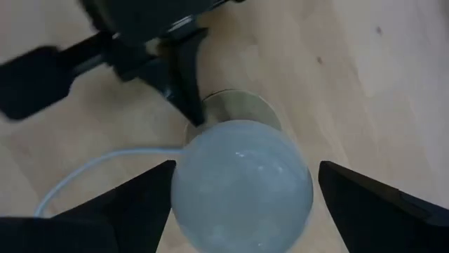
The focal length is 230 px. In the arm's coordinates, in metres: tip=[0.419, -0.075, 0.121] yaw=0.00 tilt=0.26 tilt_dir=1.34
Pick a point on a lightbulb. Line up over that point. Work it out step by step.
Lightbulb: pixel (241, 178)
Going straight down, the gripper lands at: (248, 166)
Error right in the image ≈ -0.005 m
Error up in the image ≈ 0.000 m
Image right, in the arm's axes = (cos(yaw), sin(yaw)) = (cos(0.00), sin(0.00)) = (1.000, 0.000)
Image up, in the arm's axes = (-sin(yaw), cos(yaw)) = (0.000, 1.000)
Move = error right × image right + error up × image up = -0.005 × (1.000, 0.000) + 0.000 × (0.000, 1.000) = (-0.005, 0.000) m
New position = tip + move = (0.419, -0.075) + (-0.005, 0.000) = (0.414, -0.075) m
Distance to move = √((-0.005)² + 0.000²) = 0.005 m
Already lined up (within 0.02 m)? 0.005 < 0.02, so yes
